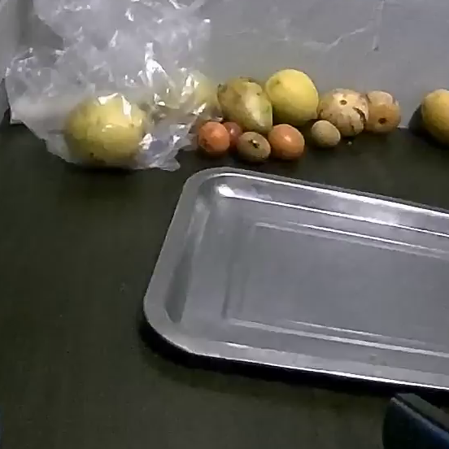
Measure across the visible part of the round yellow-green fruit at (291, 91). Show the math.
Physical span ≈ 5.4 cm
Edge pixels: (284, 70), (301, 123)
Span in the image = √((301 - 284)² + (123 - 70)²) = 56 px
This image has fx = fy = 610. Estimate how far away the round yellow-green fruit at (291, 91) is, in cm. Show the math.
Distance = focal length × physical span / span in the image = 610 × 5.4 / 56 = 58.8 cm
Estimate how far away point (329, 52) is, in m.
0.583
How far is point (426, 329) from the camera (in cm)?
36.3
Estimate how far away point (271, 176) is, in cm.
46.9
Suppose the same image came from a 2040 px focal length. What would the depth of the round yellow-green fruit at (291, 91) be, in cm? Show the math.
Distance = focal length × physical span / span in the image = 2040 × 5.4 / 56 = 196.7 cm
